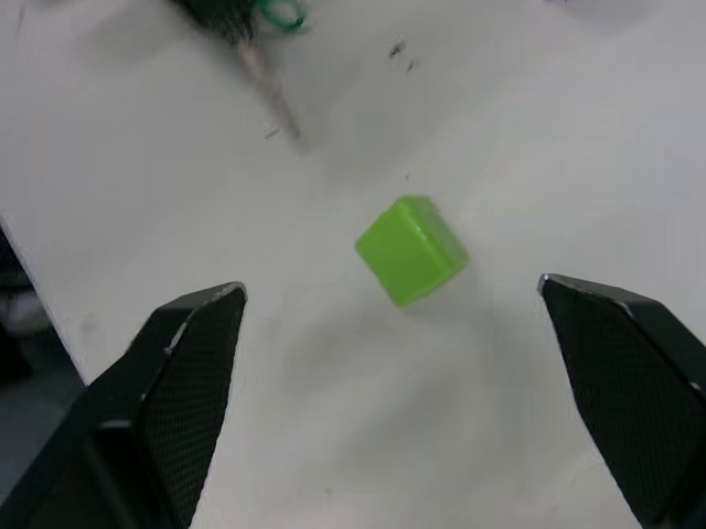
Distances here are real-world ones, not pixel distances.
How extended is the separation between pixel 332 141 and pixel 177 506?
0.438ft

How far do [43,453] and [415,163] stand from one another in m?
0.142

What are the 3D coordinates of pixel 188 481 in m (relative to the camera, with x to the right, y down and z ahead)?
(-0.026, 0.035, 0.069)

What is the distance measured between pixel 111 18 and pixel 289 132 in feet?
0.312

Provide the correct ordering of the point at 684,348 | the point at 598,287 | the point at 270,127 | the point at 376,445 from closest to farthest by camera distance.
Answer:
the point at 684,348, the point at 598,287, the point at 376,445, the point at 270,127

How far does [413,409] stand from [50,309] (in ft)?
0.443

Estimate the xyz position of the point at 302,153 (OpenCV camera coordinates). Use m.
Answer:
(-0.019, -0.041, 0.166)

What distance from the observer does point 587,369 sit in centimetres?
8.3

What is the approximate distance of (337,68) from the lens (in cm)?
17.2

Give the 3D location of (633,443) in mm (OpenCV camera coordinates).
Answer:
(46, 30, 69)

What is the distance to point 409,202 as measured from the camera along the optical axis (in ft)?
0.464

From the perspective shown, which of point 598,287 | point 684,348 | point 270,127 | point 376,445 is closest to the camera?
point 684,348

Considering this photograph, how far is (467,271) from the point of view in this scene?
0.155 meters

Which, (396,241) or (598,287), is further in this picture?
(396,241)

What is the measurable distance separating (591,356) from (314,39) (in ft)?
0.511

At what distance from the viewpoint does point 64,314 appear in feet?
0.510

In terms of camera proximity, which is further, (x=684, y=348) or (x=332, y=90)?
(x=332, y=90)

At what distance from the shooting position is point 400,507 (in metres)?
0.129

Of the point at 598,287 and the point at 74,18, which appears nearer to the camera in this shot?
the point at 598,287

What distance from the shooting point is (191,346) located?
0.070 metres

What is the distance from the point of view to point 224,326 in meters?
0.088

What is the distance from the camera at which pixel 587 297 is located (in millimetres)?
82

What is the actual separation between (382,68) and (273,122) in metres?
0.049
